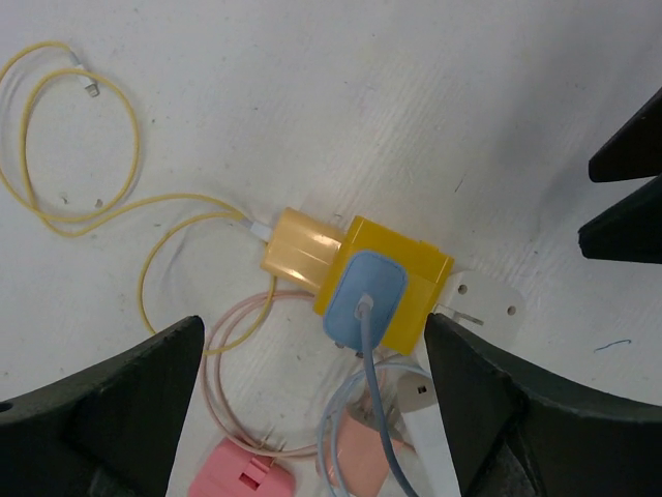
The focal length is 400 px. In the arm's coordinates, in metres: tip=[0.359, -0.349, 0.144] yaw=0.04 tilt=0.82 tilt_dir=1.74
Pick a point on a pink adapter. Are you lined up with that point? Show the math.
Pink adapter: at (233, 471)
Spot straight below the gripper: (326, 306)
Error right in the picture ~ -0.076 m
Error up in the picture ~ -0.129 m
Picture right, in the arm's axes = (cos(yaw), sin(yaw)) = (cos(0.04), sin(0.04)) = (0.999, 0.040)
Picture up, in the arm's axes = (-sin(yaw), cos(yaw)) = (-0.040, 0.999)
Move = error right * picture right + error up * picture up = -0.076 * (0.999, 0.040) + (-0.129) * (-0.040, 0.999) = (-0.071, -0.132) m
New position = tip + move = (0.359, -0.349) + (-0.071, -0.132) = (0.288, -0.481) m
Distance to move = sqrt((-0.071)**2 + (-0.132)**2) = 0.150 m
Lined up (within 0.02 m)? 0.150 >= 0.02, so no
